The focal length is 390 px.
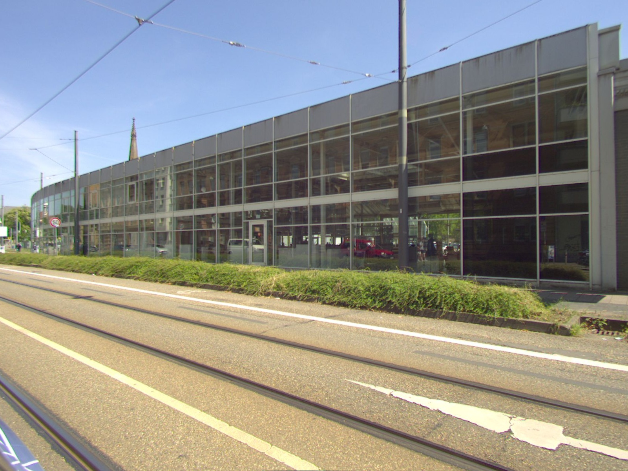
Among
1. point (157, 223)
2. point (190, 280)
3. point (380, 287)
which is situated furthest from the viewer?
point (157, 223)

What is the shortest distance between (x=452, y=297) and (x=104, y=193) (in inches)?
1180

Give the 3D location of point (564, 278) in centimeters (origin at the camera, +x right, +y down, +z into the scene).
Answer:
(700, 117, 1104)

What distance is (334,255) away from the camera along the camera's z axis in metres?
17.7

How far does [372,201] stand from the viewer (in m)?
14.9

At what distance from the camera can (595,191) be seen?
10547mm

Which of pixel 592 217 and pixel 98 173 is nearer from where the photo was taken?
pixel 592 217

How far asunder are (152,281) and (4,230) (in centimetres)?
5037

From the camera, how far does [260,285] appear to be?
1142cm

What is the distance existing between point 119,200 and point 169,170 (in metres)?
5.78

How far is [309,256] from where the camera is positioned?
707 inches

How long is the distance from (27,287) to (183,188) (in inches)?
637

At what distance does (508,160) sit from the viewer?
2448 cm

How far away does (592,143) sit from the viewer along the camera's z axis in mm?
11557

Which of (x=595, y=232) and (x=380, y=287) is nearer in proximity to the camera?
(x=380, y=287)

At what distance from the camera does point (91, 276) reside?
1881 cm

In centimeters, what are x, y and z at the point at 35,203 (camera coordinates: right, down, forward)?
(-3100, -342, 4326)

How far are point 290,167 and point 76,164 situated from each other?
19915 millimetres

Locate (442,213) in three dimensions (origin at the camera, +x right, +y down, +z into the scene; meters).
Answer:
(13.39, -2.25, 41.00)

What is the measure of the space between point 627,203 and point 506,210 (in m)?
27.9

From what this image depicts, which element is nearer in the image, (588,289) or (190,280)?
(588,289)

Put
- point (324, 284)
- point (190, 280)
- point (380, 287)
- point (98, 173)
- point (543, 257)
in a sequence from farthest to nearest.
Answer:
point (98, 173)
point (190, 280)
point (543, 257)
point (324, 284)
point (380, 287)

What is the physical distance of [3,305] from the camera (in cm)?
951
